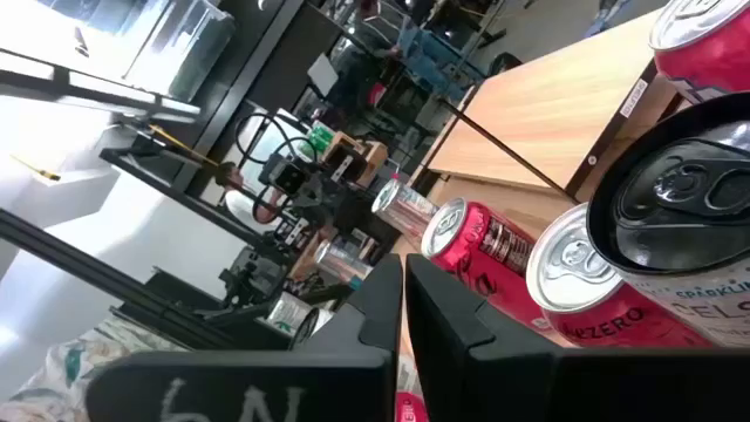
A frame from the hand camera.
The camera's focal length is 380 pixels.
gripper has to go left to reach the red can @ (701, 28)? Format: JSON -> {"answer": false}
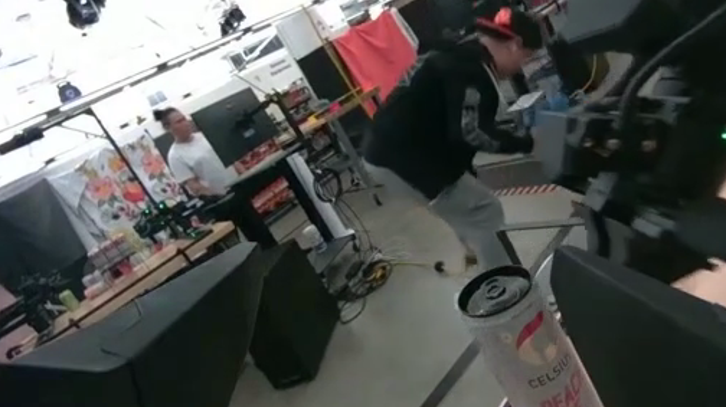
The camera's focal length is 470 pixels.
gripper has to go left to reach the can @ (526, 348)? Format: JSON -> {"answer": false}
